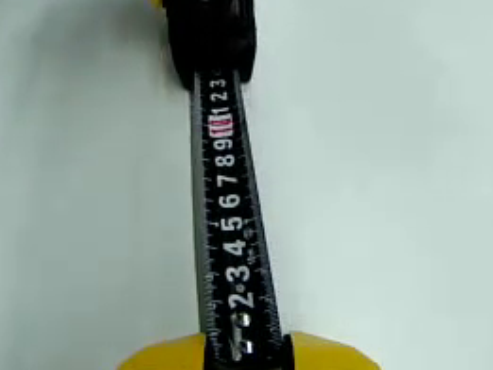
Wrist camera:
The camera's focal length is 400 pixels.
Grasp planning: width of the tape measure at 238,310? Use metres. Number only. 0.023
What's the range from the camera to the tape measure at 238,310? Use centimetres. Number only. 12.2
